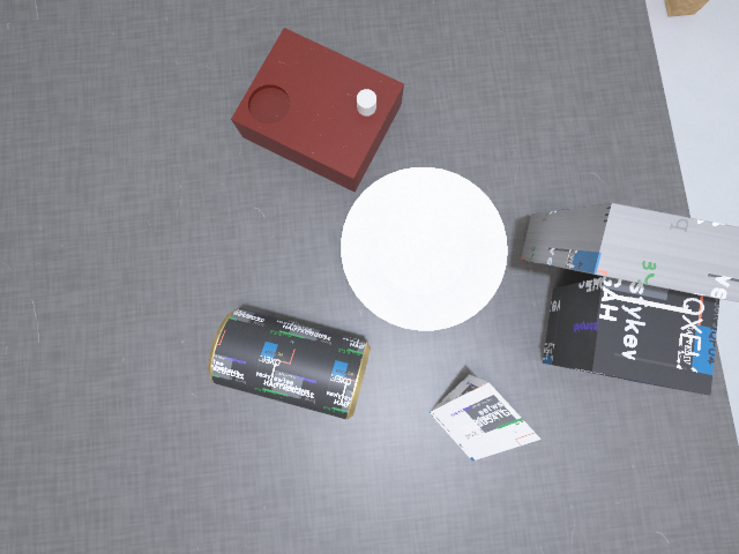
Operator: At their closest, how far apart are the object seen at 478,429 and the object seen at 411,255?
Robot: 47 mm.
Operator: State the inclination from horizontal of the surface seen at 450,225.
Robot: 1°.
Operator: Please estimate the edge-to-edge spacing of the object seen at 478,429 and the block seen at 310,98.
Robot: 204 mm.
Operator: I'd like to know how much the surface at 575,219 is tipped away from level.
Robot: 90°.
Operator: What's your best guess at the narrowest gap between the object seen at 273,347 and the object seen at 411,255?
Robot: 26 mm.
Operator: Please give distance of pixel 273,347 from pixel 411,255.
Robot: 155 mm.
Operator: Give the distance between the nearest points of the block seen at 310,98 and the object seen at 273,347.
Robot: 136 mm.
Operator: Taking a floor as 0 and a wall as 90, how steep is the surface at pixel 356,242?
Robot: 22°.
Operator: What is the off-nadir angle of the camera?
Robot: 8°.
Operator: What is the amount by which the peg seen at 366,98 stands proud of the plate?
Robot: 14 mm.
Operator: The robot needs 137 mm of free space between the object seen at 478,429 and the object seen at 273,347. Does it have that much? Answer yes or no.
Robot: No.
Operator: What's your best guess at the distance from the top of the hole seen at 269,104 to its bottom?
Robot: 5 mm.
